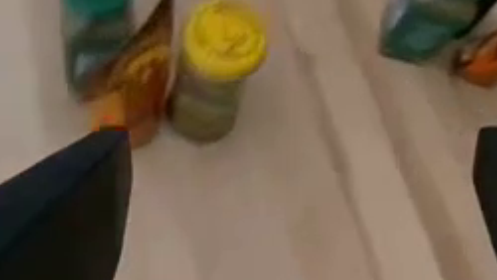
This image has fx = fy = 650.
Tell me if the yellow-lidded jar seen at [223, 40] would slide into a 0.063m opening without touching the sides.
Yes
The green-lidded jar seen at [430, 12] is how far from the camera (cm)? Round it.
45cm.
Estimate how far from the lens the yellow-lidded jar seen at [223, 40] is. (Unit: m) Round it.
Roughly 0.36m.
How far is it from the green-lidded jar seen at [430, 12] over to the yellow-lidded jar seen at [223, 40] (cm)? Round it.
Approximately 17cm.
